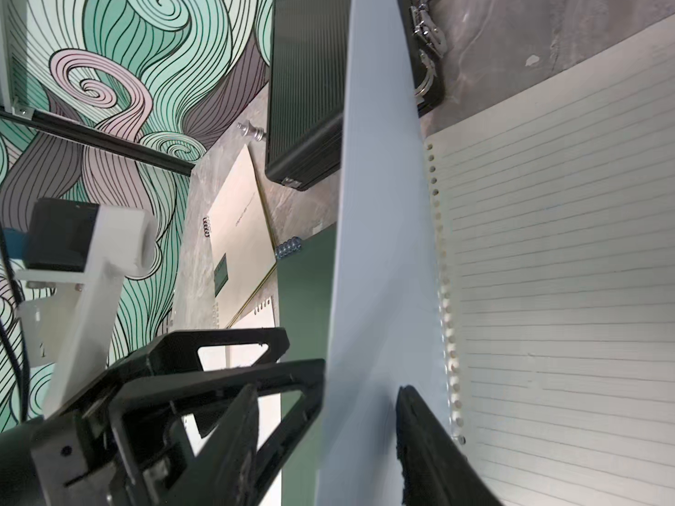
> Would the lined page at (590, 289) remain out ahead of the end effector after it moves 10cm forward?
No.
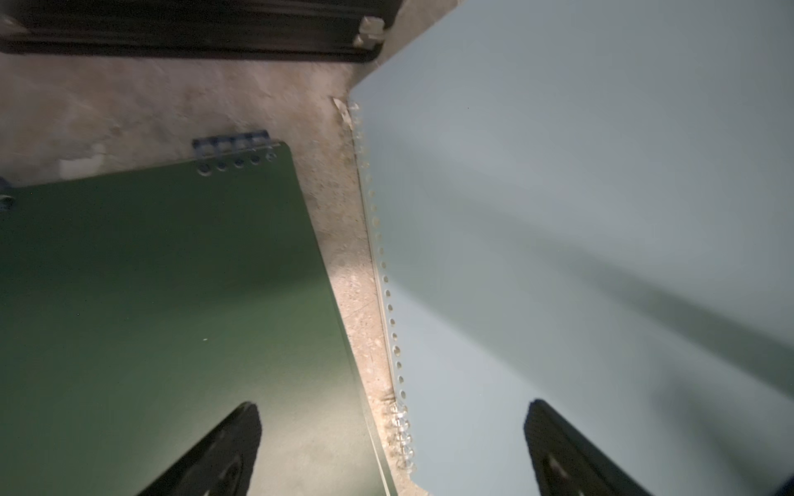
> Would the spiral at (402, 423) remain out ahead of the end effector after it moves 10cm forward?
No.
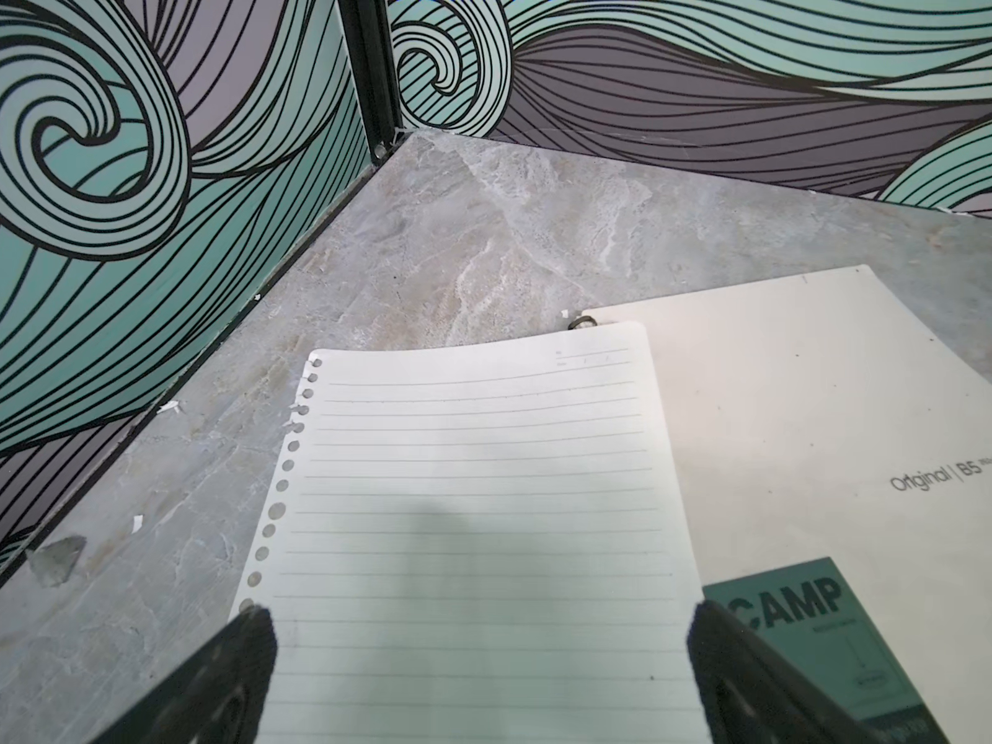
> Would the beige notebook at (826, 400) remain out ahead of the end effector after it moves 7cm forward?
Yes.
